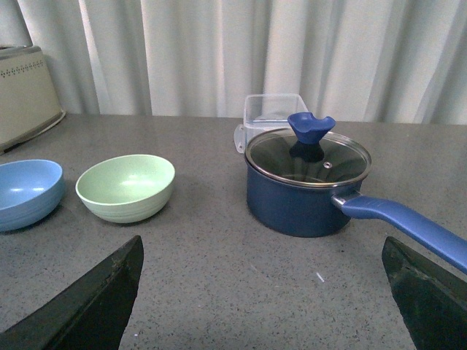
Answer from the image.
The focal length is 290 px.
How far does the hand need to go straight ahead to be even with the green bowl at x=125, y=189?
1) 66.2 cm
2) 45.4 cm
3) 31.1 cm
4) 21.3 cm

3

Please tell me the depth of the long handle as seen from the camera.
1) 38.9 cm
2) 23.4 cm
3) 64.7 cm

2

For alignment with the long handle, how should the TCP move across and up or down in its own frame?
1) right by 16.6 cm, down by 9.5 cm
2) right by 16.6 cm, up by 9.5 cm
3) left by 16.6 cm, up by 9.5 cm
4) left by 16.6 cm, down by 9.5 cm

1

How far left/right must the TCP travel to sit in line with the green bowl?
1) right by 17.9 cm
2) left by 17.9 cm

2

